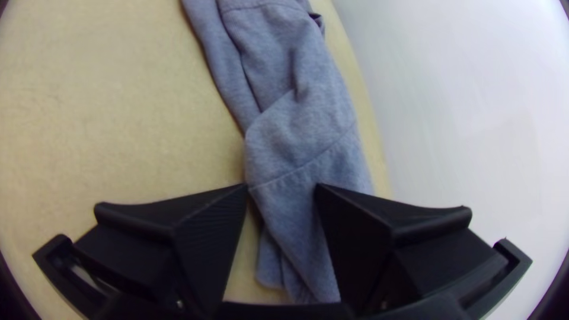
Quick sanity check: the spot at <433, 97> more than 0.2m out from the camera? yes
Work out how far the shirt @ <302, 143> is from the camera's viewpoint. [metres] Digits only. 0.107
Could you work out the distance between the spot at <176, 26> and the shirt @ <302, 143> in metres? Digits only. 0.130
